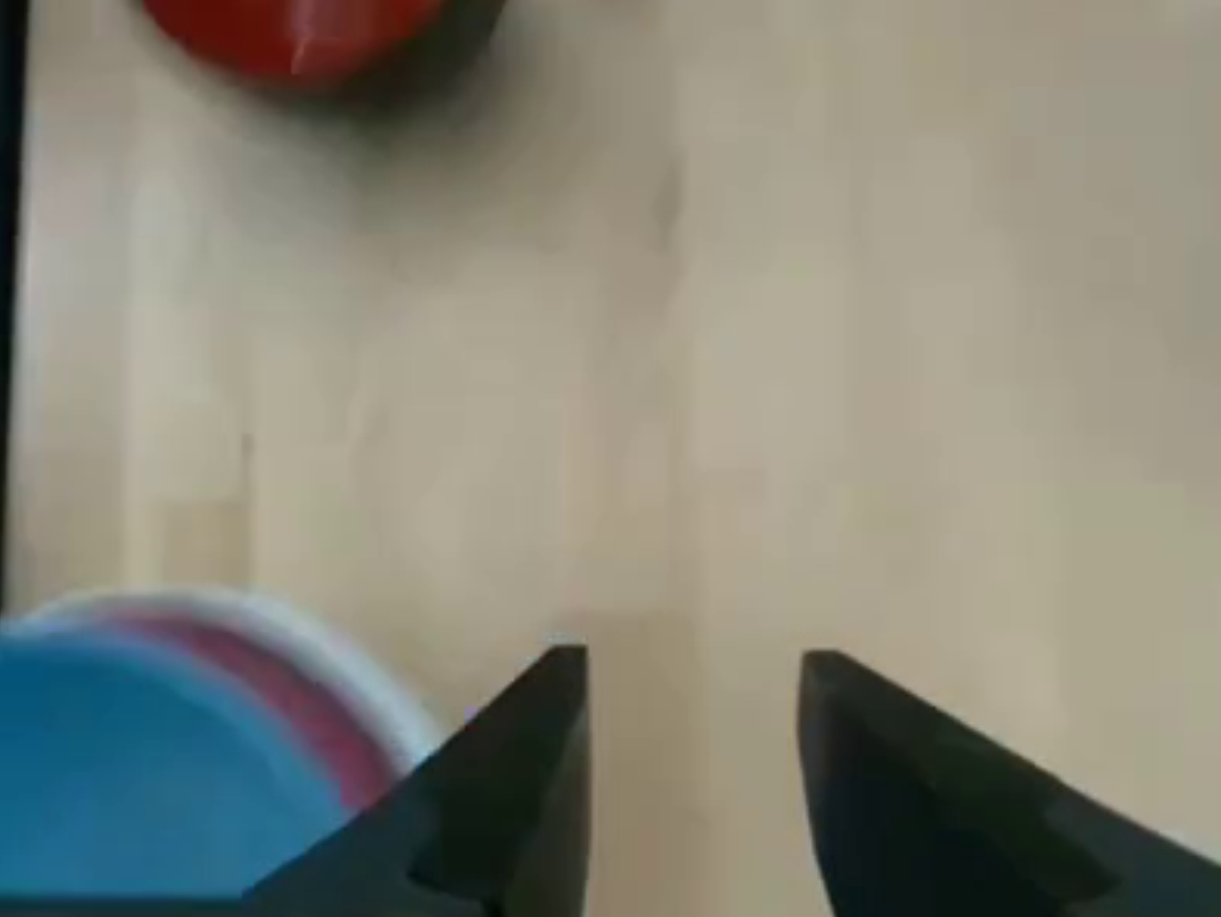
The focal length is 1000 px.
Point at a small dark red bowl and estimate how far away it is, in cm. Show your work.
Position in the image: (336, 44)
Opposite edges: (178, 44), (484, 44)
Size in pixels = 484 − 178 = 306 px
Actual size ≈ 8.5 cm
Distance = focal length × actual size / size in pixels = 1000 × 8.5 / 306 = 27.8 cm
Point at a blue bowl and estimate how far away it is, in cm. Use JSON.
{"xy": [26, 766], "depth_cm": 23.5}
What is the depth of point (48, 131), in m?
0.347
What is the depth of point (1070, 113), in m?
0.285
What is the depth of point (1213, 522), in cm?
26.4
